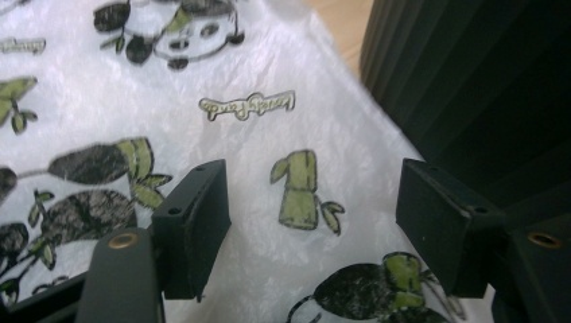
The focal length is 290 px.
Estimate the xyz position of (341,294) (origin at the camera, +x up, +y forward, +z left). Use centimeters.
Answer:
(-4.4, 9.6, -1.9)

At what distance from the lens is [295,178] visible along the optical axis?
0.111 meters

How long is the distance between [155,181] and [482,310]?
114mm

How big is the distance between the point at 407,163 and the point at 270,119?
0.187 feet

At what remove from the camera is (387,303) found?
0.312 ft

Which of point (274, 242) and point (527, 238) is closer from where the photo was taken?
point (527, 238)

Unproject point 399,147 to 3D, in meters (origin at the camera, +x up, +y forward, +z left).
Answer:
(0.005, 0.111, -0.043)

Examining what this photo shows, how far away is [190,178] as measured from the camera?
0.083 meters

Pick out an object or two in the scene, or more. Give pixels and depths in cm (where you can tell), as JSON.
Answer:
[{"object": "ribbed bin wall", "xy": [473, 88]}, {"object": "bag", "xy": [270, 202], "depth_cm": 10.9}]

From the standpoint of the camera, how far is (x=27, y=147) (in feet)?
0.370

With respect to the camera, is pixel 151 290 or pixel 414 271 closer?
pixel 151 290

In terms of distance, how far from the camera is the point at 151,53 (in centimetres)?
13.7

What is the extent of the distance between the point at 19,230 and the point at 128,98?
0.063m

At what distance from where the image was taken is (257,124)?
0.398ft

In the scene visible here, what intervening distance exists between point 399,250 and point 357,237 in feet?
0.055

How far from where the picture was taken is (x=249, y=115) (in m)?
0.123

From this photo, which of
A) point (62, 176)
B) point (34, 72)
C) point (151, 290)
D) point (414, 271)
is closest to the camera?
point (151, 290)

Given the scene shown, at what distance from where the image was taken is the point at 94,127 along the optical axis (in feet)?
0.392
